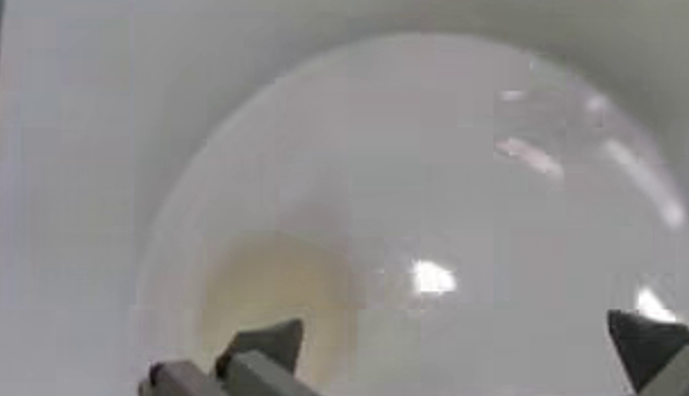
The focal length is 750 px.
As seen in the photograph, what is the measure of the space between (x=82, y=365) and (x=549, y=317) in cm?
25.2

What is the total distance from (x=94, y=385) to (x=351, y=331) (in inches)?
5.30

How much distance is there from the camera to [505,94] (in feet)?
1.292

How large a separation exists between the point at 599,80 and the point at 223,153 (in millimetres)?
214

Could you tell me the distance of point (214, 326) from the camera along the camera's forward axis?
40.0cm

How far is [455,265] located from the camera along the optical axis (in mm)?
416

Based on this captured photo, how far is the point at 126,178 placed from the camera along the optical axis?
0.399m

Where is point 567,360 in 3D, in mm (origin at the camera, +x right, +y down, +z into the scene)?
(129, 94, 426)

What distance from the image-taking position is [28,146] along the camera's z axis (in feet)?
1.291

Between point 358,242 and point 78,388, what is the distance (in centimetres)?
16.1

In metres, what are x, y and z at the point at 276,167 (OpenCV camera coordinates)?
(-0.034, -0.016, 0.391)

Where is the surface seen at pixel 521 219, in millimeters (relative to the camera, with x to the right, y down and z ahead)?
(101, 12, 416)

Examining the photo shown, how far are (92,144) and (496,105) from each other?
0.211 metres

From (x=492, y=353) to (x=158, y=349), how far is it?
17.9cm

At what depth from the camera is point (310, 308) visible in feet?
1.340

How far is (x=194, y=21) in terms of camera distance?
1.296ft

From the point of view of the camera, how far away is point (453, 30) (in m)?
0.408

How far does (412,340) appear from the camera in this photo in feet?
1.370
